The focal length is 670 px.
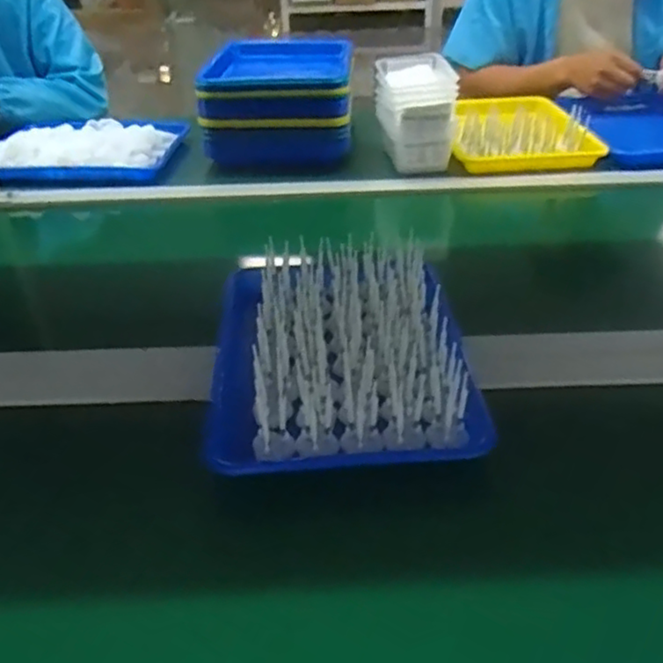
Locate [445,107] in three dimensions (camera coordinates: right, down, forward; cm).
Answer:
(17.8, -35.1, 104.8)

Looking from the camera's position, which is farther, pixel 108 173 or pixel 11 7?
pixel 11 7

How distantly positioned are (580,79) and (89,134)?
946 mm

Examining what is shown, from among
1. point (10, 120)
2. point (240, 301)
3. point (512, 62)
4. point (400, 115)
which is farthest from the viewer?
point (512, 62)

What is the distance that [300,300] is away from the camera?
69.2cm

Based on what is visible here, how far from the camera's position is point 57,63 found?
4.507 feet

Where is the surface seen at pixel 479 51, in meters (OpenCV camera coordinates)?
(0.321, -0.606, 1.448)

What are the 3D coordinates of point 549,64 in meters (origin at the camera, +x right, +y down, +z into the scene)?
(0.451, -0.553, 1.386)

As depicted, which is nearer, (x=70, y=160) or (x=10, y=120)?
(x=70, y=160)

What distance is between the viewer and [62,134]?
1.20 m

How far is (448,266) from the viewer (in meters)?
1.48

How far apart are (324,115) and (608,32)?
0.73m

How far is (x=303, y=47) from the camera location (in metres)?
1.31

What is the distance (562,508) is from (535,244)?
822 millimetres

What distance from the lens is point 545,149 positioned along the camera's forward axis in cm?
110.8

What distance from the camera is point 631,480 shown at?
0.77 m

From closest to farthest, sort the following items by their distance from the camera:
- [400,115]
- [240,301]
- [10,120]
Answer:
[240,301], [400,115], [10,120]

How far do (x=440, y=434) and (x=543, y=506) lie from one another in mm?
284

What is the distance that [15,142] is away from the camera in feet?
3.86

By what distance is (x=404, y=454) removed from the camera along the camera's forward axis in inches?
22.83

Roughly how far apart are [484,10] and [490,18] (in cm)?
1.9

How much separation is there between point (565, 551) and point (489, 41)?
1095mm
